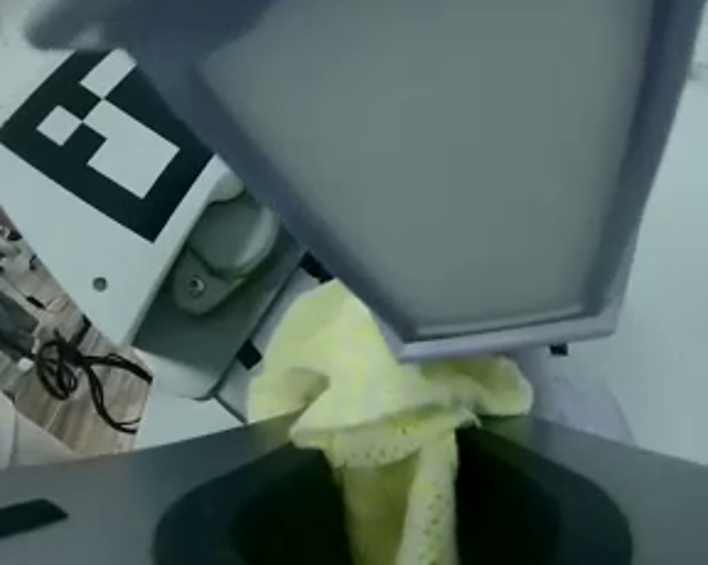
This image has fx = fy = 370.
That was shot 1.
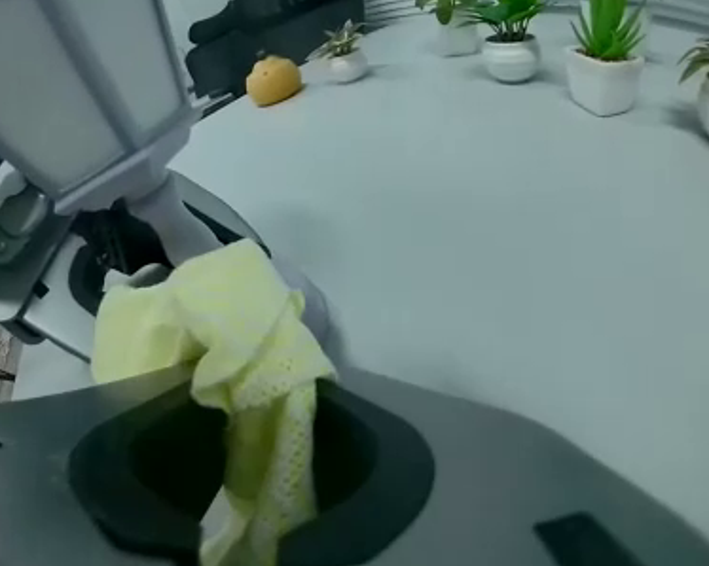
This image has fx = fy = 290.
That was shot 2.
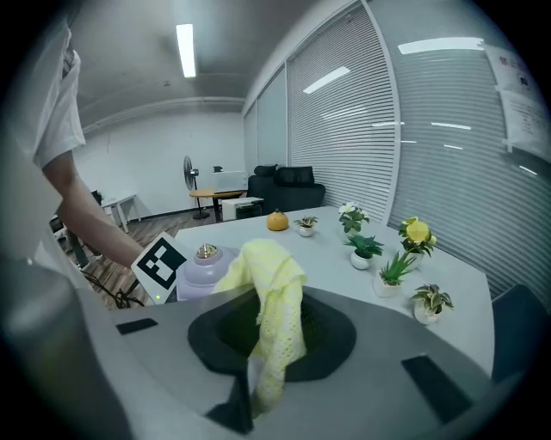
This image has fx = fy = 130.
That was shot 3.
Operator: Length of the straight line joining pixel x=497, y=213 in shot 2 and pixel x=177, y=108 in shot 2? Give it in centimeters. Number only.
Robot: 17
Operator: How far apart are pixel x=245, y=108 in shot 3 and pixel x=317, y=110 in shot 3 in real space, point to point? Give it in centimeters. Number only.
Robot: 270
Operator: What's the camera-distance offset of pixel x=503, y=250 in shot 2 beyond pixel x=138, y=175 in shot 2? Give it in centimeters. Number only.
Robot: 10
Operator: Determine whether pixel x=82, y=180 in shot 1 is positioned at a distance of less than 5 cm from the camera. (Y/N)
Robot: N
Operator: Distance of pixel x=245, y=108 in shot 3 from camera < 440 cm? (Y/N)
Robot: Y
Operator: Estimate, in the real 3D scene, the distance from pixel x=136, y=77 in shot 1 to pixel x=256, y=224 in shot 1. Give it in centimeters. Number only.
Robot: 6
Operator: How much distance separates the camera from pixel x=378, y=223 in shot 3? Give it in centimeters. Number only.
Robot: 63
